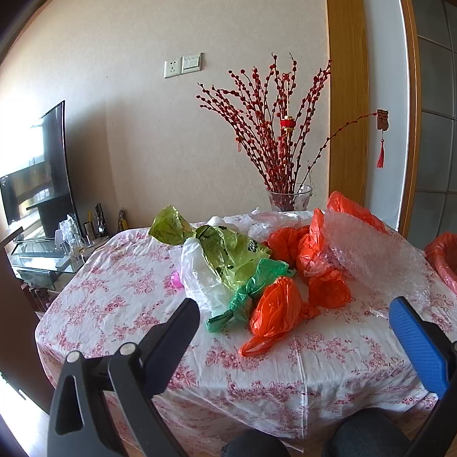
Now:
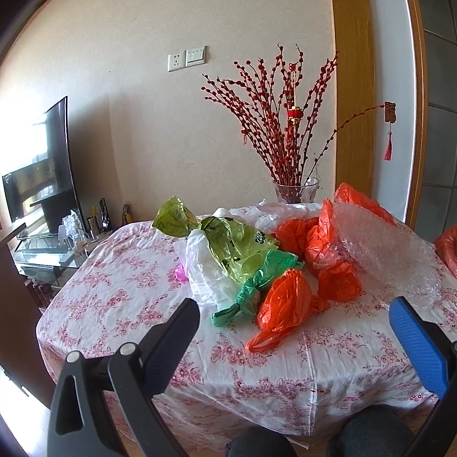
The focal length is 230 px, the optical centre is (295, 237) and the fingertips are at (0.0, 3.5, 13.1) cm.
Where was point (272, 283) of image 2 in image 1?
[264, 291]
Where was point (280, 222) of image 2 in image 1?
[272, 231]
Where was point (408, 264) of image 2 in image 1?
[398, 271]
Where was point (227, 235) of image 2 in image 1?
[221, 243]
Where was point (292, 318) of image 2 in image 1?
[283, 324]
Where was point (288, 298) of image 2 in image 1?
[279, 305]
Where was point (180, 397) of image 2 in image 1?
[177, 399]
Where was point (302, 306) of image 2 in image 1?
[292, 313]
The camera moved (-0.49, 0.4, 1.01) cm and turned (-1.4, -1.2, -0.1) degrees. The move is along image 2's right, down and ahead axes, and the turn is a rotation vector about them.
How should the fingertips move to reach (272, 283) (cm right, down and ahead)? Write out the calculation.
In image 1: (264, 291)
Lens distortion: small
Without the rotation = (264, 291) rotated by (1.4, 1.2, 0.1) degrees = (269, 285)
Parallax in x = 269 − 272 = -3 px, too small to triangulate
Estimated depth ≈ 22.7 cm
Right of the camera ≈ -2.3 cm
Down from the camera ≈ 4.7 cm
From the fingertips = (right, down, depth) − fingertips = (-2.3, 4.7, 22.7) − (0.0, 3.5, 13.1) = (-2.3, 1.2, 9.6) cm
Between the fingers? no
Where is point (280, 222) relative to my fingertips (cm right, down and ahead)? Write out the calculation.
In image 1: (272, 231)
Lens distortion: small
Without the rotation = (272, 231) rotated by (1.4, 1.2, 0.1) degrees = (277, 225)
Parallax in x = 277 − 280 = -3 px, too small to triangulate
Estimated depth ≈ 37.3 cm
Right of the camera = (x − centre x) × depth / focal length = (280 − 295) × 37.3 / 230 = -2.4 cm
Down from the camera = (y − centre y) × depth / focal length = (222 − 237) × 37.3 / 230 = -2.4 cm
From the fingertips = (right, down, depth) − fingertips = (-2.4, -2.4, 37.3) − (0.0, 3.5, 13.1) = (-2.4, -5.9, 24.2) cm
Between the fingers? no
